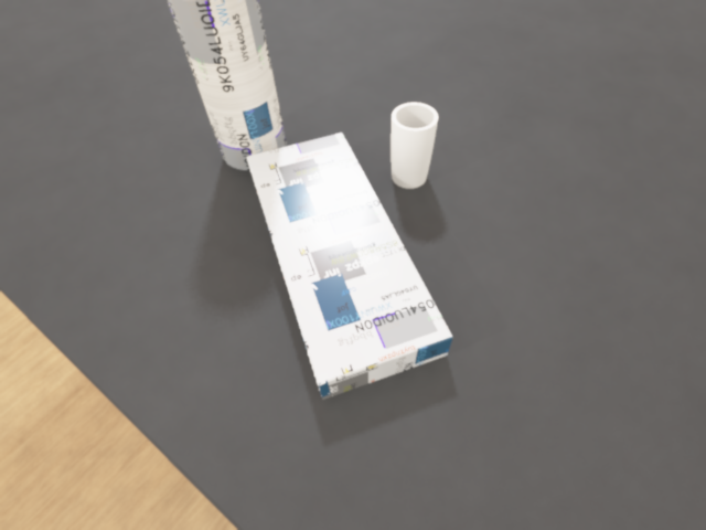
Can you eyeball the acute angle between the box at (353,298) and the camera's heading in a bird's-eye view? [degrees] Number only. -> 17
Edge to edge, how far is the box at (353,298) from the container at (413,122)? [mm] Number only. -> 25
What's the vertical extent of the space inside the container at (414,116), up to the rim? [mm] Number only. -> 49
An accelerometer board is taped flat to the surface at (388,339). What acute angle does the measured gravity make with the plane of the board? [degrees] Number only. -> 90
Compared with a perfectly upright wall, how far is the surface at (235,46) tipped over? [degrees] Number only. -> 0
